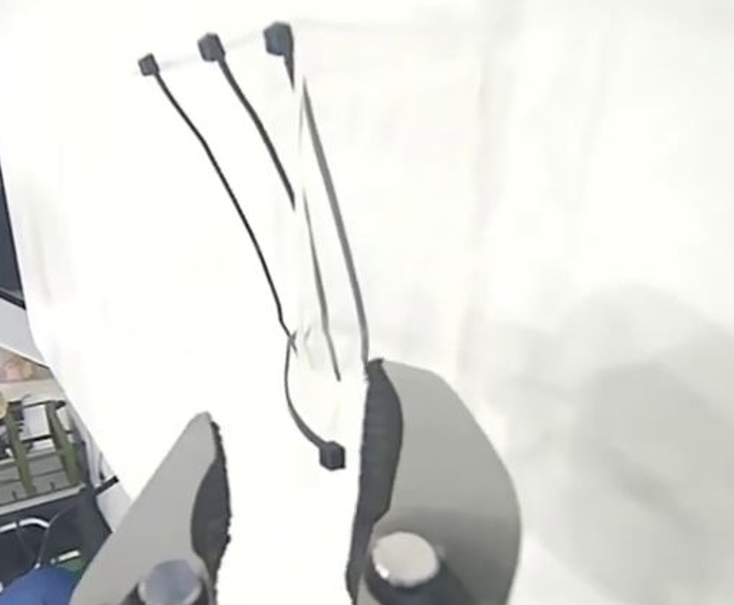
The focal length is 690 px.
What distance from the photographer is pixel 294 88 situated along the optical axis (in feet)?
0.682

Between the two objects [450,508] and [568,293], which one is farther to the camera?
[568,293]

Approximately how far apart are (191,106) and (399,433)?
0.207 m

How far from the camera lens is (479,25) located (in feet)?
0.486

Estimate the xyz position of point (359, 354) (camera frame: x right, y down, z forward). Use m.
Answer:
(-0.002, 0.018, 0.195)

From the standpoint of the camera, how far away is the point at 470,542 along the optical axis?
0.281ft

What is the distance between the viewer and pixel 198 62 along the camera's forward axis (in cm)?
25.8

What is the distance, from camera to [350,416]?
0.202 meters

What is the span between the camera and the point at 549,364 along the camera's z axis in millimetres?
140

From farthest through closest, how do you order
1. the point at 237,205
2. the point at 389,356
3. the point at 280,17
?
the point at 237,205, the point at 280,17, the point at 389,356

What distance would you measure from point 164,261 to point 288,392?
128 mm

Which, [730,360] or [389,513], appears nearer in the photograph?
[389,513]

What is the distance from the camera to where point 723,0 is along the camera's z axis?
0.111 m

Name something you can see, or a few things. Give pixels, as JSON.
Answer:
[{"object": "zip tie", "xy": [326, 452]}]

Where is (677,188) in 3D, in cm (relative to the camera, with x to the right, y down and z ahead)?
(5.0, -1.7, 11.8)

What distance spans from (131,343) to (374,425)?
1.069 ft

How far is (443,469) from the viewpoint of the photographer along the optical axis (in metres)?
0.094
